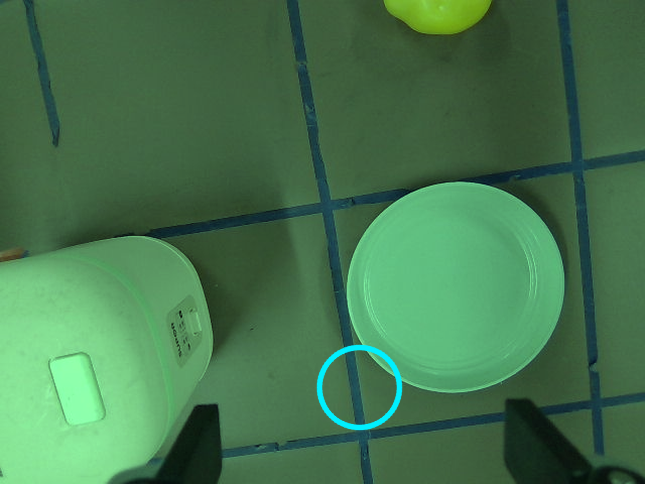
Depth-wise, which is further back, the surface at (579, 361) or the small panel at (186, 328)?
The surface at (579, 361)
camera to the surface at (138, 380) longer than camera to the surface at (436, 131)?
Nope
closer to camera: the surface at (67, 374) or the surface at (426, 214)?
The surface at (67, 374)
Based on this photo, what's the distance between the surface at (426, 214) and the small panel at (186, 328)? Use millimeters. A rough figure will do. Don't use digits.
Two hundred thirty-five millimetres
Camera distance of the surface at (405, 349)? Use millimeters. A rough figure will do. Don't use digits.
Four hundred sixty millimetres
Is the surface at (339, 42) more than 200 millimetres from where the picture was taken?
Yep
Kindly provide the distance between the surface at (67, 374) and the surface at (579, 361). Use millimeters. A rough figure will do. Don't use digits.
Four hundred fifty millimetres
